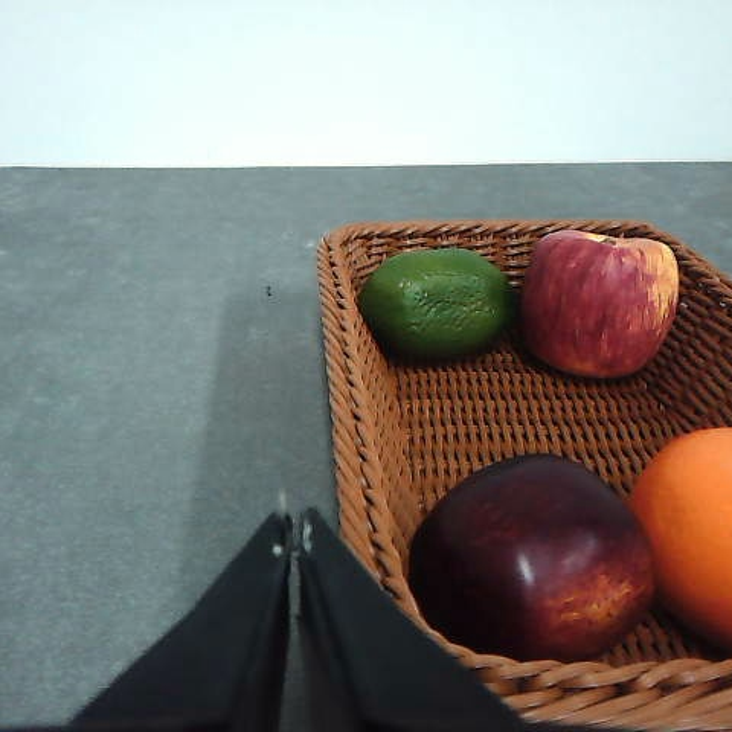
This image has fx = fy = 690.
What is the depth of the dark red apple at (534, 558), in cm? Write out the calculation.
Real size ≈ 6.8 cm
Edges: (409, 558), (650, 558)
Apparent size = 650 - 409 = 241 px
Distance from the camera = focal length × real size / apparent size = 690 × 6.8 / 241 = 19.5 cm
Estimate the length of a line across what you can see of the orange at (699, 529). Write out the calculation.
Real size ≈ 6.5 cm
Edges: (699, 430), (699, 630)
Apparent size = 630 - 430 = 200 px
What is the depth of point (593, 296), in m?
0.320
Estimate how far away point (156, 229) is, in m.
0.576
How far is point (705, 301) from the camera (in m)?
0.335
